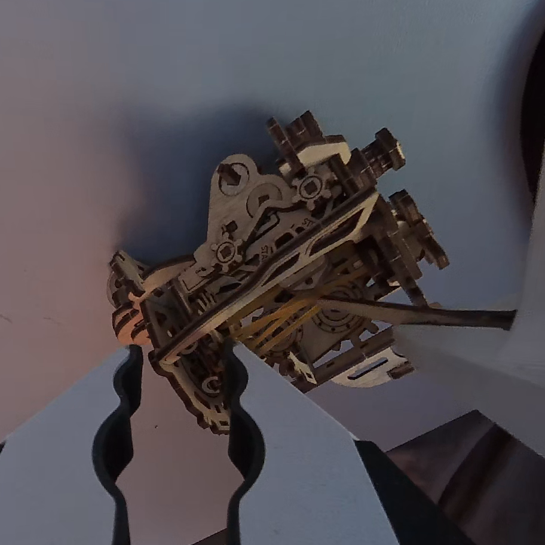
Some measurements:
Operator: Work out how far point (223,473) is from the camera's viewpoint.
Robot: 11.6 inches
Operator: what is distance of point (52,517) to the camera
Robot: 2.6 inches
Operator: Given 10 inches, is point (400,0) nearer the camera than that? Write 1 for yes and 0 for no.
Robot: 1
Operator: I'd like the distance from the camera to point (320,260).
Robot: 6.0 inches
